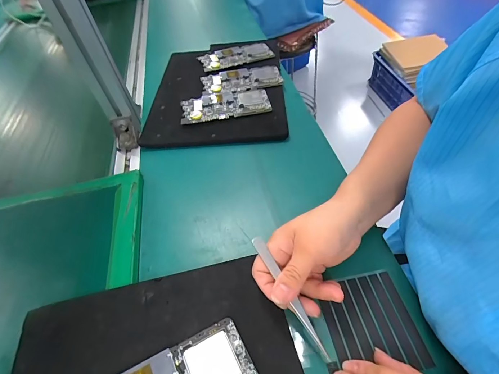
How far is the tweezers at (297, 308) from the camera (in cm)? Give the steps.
Opposite edges: (255, 237), (329, 364)
True size across the view ≈ 13.9 cm
Size in pixels = √((329 − 255)² + (364 − 237)²) = 147 px
Focal length ≈ 280 px
Depth = focal length × true size ÷ size in pixels = 280 × 13.9 ÷ 147 = 26.5 cm
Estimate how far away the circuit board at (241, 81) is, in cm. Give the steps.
Opposite edges: (203, 86), (280, 74)
True size across the view ≈ 16.0 cm
Size in pixels = √((280 − 203)² + (86 − 74)²) = 78 px
Depth = focal length × true size ÷ size in pixels = 280 × 16.0 ÷ 78 = 57.4 cm
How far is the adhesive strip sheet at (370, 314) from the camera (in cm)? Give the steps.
Opposite edges: (385, 271), (419, 370)
True size across the view ≈ 10.6 cm
Size in pixels = √((419 − 385)² + (370 − 271)²) = 105 px
Depth = focal length × true size ÷ size in pixels = 280 × 10.6 ÷ 105 = 28.3 cm
